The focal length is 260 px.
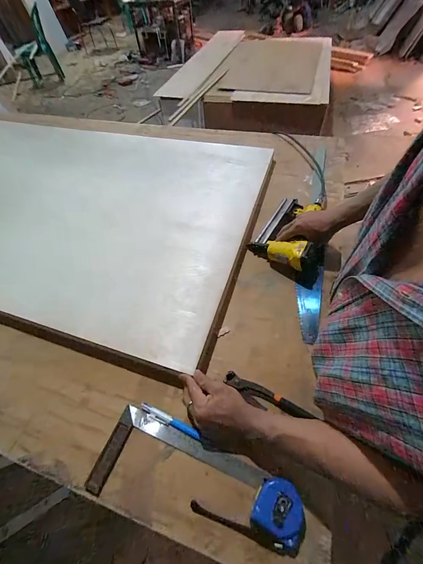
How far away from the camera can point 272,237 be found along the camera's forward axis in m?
0.73

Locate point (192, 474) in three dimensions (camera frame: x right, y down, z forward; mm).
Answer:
(-31, 313, 454)

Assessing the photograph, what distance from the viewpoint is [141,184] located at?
83.8cm

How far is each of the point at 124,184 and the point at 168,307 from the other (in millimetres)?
488

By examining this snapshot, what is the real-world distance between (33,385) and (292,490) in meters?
0.51

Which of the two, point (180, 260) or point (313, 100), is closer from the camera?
point (180, 260)

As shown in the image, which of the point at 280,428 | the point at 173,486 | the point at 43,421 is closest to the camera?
the point at 280,428

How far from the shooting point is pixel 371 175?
2.01m

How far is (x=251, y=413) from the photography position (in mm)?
432

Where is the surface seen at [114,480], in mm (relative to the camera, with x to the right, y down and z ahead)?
(-158, 321, 454)

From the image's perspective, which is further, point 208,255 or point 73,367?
point 208,255

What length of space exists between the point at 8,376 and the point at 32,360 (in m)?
0.05

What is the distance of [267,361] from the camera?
0.54 m

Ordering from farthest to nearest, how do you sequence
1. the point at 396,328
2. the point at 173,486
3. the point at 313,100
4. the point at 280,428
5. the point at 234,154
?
the point at 313,100, the point at 234,154, the point at 173,486, the point at 280,428, the point at 396,328

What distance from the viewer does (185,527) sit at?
1.377 feet

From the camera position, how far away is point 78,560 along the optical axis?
1033 millimetres

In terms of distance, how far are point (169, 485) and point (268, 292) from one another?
1.351 feet

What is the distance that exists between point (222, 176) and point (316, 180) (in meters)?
0.31

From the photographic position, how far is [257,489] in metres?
0.44

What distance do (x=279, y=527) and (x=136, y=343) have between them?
1.205 ft

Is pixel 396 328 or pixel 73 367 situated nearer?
pixel 396 328

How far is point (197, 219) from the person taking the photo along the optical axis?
75.3 cm

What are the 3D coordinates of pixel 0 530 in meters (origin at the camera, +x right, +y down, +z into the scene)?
(-0.800, 0.935, 1.073)
